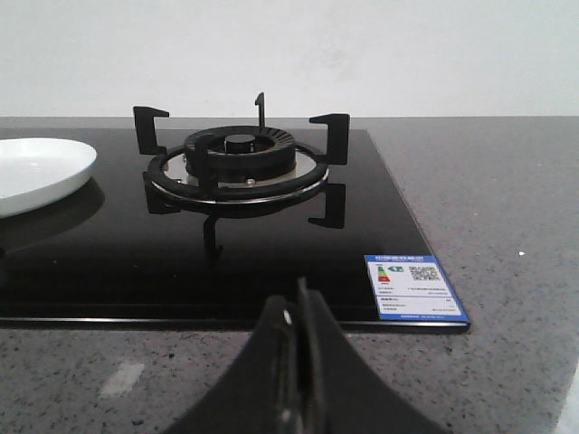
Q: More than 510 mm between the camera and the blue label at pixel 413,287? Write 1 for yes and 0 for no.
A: 0
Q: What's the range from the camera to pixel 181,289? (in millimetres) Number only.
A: 267
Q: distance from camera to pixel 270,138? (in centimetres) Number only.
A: 45.6
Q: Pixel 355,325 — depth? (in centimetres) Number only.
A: 23.7
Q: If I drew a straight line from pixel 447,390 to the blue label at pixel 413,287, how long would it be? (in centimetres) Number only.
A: 7.1
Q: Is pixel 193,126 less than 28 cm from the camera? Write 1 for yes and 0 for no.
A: 0
